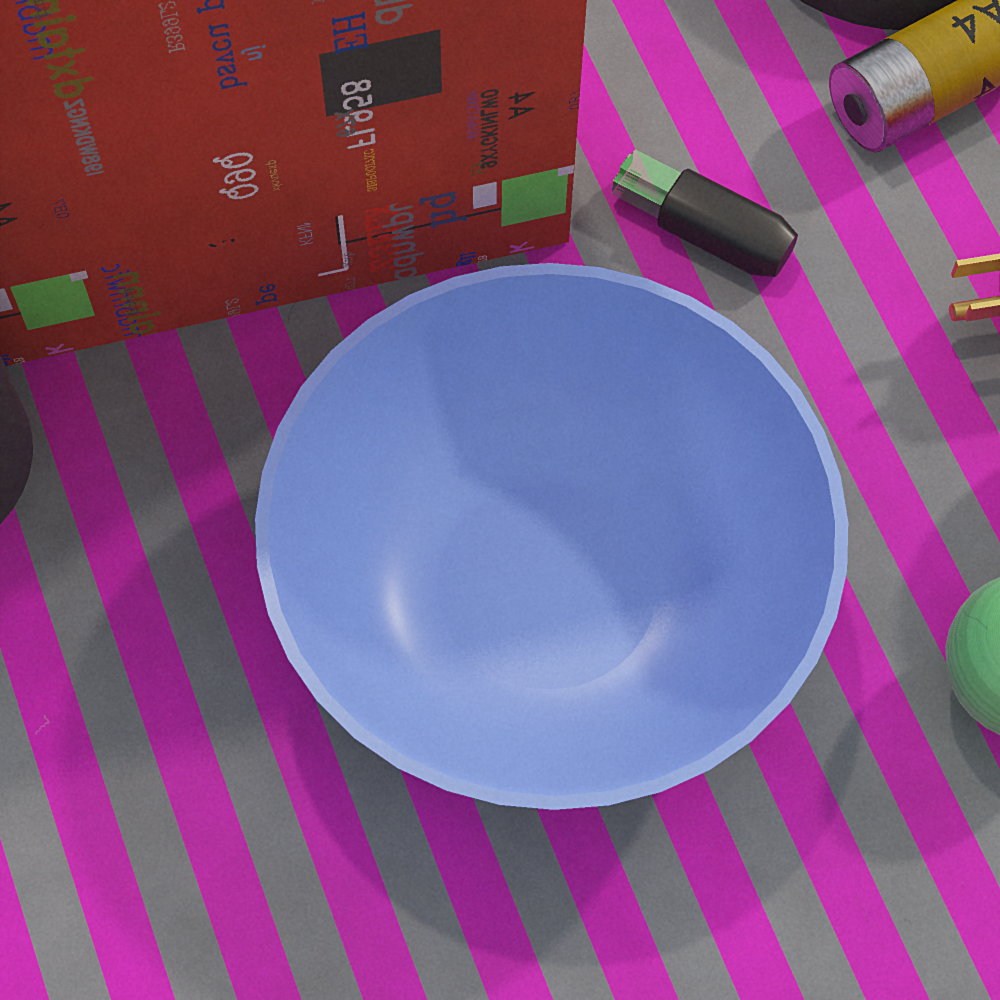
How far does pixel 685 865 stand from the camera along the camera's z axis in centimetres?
49.2

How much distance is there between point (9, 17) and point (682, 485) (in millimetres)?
198

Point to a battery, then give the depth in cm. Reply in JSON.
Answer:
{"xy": [918, 74], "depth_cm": 55.2}

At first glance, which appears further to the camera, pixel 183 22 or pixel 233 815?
pixel 233 815

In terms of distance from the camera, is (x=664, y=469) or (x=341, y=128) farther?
(x=664, y=469)

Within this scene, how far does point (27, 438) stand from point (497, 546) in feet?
0.397

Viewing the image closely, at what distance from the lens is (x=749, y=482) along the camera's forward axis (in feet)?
1.672

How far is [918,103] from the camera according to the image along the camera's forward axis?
554mm

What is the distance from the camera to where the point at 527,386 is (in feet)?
1.721

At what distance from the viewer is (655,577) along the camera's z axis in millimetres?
516

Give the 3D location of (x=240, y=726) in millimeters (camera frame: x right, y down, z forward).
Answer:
(-62, 54, 504)

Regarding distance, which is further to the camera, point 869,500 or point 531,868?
point 869,500

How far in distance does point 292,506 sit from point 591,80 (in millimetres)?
164

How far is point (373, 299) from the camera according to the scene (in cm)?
55.2

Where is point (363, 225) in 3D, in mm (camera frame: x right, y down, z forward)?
(-34, -68, 525)

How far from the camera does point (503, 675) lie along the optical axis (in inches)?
19.92

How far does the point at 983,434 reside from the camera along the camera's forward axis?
1.764 ft

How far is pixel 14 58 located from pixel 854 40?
0.254 m
